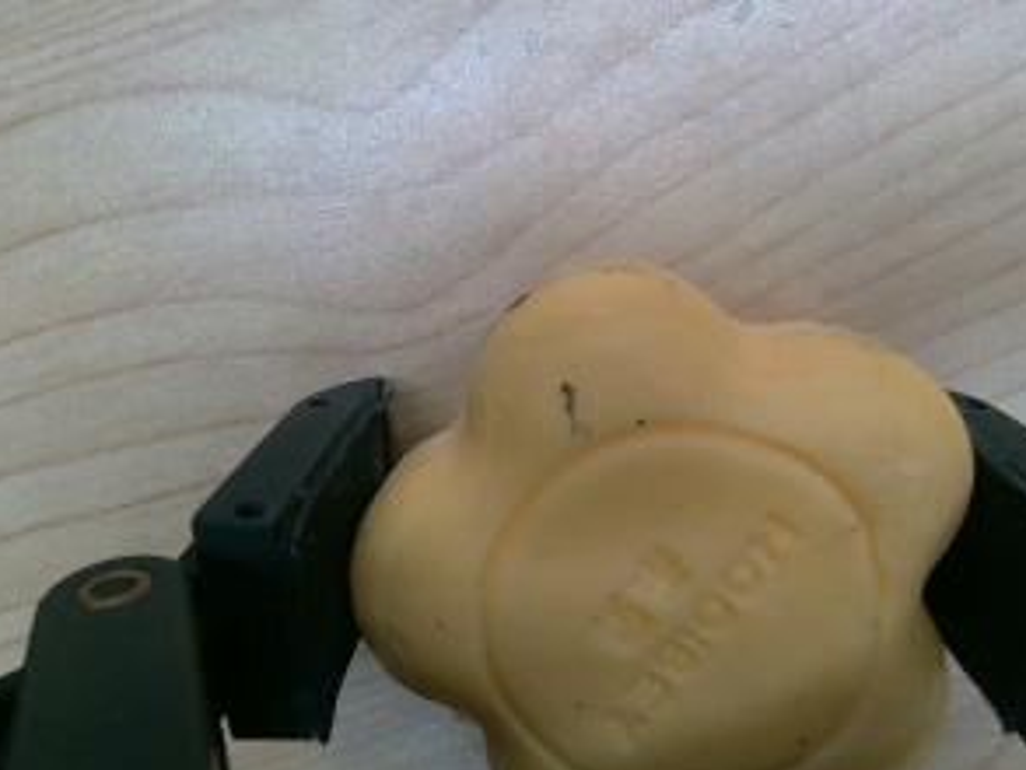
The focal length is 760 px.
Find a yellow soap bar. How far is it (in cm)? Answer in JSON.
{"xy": [653, 547], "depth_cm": 6.1}
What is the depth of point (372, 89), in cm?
9.4
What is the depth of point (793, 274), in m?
0.098
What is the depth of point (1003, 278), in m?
0.097
